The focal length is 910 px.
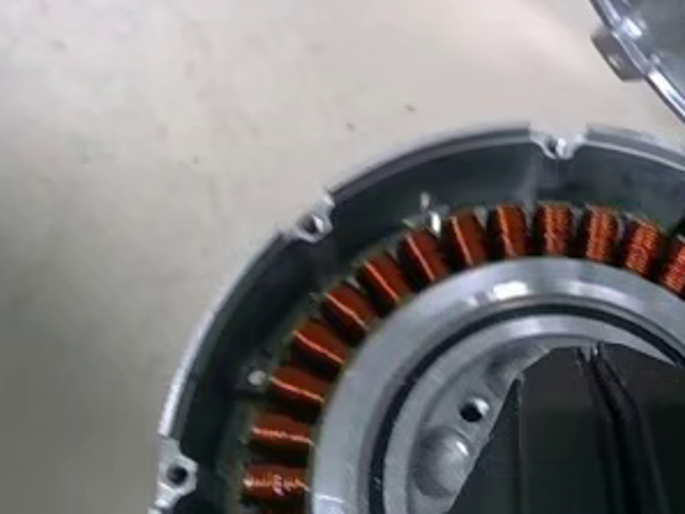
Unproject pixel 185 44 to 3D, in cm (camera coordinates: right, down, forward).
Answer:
(-2.6, -3.6, 16.3)

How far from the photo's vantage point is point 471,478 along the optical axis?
0.249ft

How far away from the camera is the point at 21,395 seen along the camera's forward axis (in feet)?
0.46

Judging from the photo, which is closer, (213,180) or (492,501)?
(492,501)

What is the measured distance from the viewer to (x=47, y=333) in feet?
0.47

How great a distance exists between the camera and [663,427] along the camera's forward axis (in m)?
0.07

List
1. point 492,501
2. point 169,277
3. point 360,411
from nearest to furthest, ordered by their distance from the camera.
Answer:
point 492,501 < point 360,411 < point 169,277

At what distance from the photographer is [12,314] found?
5.75 inches

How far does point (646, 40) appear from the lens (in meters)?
0.11

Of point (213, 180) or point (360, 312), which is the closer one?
point (360, 312)

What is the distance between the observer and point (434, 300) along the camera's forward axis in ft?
0.39

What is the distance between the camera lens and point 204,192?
0.499ft

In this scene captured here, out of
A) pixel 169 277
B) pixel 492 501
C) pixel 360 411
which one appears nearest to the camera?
pixel 492 501

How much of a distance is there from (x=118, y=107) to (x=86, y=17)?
0.02 meters

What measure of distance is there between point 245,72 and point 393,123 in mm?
27

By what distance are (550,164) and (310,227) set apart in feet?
0.11

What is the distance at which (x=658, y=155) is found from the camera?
0.12 meters

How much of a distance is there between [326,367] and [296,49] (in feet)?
0.21

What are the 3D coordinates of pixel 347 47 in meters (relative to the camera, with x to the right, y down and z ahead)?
(0.001, -0.036, 0.161)

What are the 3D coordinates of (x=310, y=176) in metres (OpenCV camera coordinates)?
(-0.005, -0.013, 0.152)

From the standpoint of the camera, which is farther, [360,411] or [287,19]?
[287,19]

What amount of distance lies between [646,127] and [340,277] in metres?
0.07

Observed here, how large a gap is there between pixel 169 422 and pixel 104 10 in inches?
3.40
